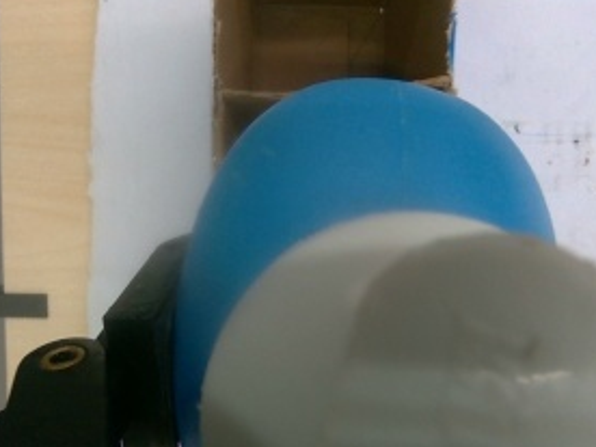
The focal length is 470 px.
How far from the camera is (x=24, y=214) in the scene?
0.369 metres

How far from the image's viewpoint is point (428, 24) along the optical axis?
8.79 inches

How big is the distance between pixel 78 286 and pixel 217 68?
0.261 meters

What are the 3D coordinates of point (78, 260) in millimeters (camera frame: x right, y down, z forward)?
(-177, 30, 372)

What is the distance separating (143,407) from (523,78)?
36.5 centimetres

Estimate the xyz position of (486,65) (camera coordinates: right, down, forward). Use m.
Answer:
(0.141, -0.118, 0.355)

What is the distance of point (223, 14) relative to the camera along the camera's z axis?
204mm

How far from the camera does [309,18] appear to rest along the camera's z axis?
350 millimetres

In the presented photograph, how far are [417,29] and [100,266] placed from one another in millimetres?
287

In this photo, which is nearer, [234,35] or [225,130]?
[225,130]

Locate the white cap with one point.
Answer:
[437,353]

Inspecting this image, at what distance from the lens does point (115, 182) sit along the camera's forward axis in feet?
1.185

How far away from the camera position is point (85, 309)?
0.375 meters

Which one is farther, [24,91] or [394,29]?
[24,91]

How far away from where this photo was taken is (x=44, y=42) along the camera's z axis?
359mm

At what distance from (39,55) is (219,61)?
247 mm

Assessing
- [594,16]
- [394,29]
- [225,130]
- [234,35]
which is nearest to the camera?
[225,130]

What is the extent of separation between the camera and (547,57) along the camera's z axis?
354 millimetres
